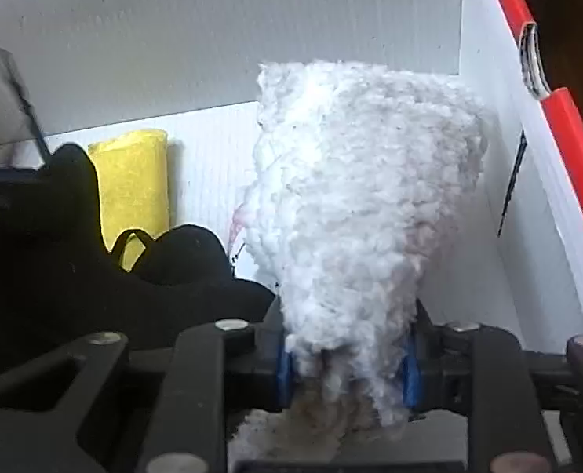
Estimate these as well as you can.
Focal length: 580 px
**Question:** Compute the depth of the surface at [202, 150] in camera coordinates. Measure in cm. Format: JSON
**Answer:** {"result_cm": 29.7}

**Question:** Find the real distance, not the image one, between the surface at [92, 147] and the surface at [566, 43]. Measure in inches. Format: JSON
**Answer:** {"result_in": 51.0}

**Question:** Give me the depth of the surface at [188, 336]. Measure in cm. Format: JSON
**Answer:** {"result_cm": 9.7}

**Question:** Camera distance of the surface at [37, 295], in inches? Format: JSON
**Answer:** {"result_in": 6.6}

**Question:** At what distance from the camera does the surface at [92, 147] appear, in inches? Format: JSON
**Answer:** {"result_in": 11.5}

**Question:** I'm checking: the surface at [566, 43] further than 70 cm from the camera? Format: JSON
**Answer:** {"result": true}

